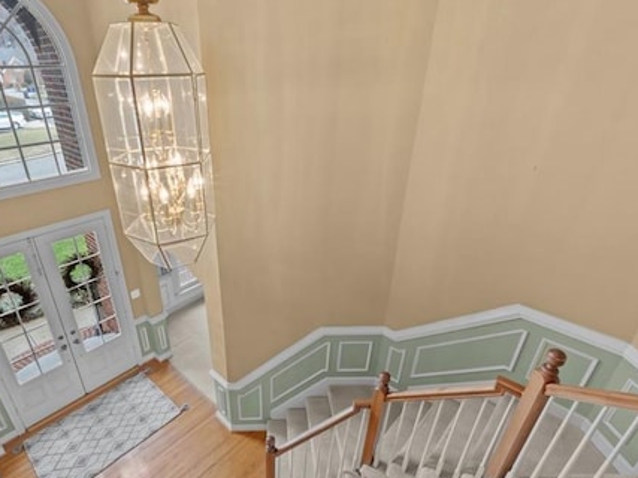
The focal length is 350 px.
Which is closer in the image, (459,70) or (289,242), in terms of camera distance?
(459,70)

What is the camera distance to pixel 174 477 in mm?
3279

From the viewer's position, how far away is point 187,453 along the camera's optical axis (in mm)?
3513

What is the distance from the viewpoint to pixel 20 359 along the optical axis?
3282mm

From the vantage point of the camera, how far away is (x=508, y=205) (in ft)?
8.87

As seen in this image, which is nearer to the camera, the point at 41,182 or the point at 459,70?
the point at 459,70

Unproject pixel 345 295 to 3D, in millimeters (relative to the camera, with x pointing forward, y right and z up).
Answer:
(3492, 221, -552)

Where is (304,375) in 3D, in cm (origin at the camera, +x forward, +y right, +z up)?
(378, -20, -148)

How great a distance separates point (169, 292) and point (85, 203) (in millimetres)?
2592

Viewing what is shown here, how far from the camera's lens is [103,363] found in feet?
13.2

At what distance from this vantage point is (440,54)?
259 centimetres

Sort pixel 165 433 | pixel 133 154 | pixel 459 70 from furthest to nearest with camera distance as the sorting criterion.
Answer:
pixel 165 433
pixel 459 70
pixel 133 154

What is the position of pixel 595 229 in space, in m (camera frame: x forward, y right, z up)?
(2.47, 1.68, 0.06)

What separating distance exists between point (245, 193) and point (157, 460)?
2.99 meters

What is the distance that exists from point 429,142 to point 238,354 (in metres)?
2.53

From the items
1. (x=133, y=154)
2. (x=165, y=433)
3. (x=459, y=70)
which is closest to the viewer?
(x=133, y=154)

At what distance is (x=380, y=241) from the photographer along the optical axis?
327cm

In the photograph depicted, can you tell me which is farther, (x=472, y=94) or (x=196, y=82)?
(x=472, y=94)

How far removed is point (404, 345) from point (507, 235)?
4.78 feet

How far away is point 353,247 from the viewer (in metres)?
3.26

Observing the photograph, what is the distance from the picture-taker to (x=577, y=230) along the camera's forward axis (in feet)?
8.28

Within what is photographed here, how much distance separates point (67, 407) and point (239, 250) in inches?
125

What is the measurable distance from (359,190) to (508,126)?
1084 mm
